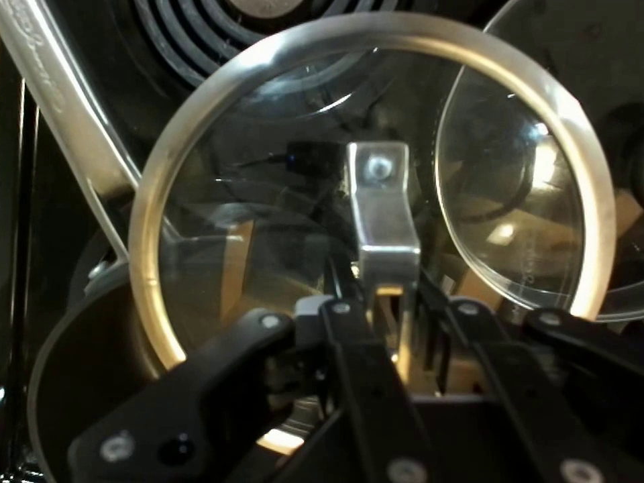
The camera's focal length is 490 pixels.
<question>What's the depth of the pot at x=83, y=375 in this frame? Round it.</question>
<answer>Estimated at 25 cm.</answer>
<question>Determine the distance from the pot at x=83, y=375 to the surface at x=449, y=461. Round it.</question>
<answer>About 24 cm apart.</answer>
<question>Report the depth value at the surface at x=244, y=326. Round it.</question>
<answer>Estimated at 12 cm.</answer>
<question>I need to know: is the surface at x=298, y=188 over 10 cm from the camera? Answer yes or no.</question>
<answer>Yes</answer>
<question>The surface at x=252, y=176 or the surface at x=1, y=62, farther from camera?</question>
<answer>the surface at x=1, y=62</answer>
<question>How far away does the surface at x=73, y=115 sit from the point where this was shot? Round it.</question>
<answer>It's 19 cm away.</answer>
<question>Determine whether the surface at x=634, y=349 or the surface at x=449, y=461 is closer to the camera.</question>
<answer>That's the surface at x=449, y=461.</answer>
